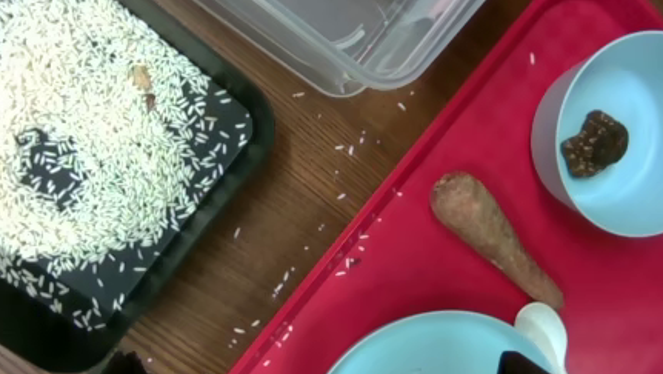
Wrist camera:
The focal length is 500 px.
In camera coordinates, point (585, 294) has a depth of 351 millimeters.
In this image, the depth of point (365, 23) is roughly 300 millimeters.
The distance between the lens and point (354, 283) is 319 millimeters.
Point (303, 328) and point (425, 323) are 79 millimeters apart.
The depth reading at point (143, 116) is 285 millimeters.
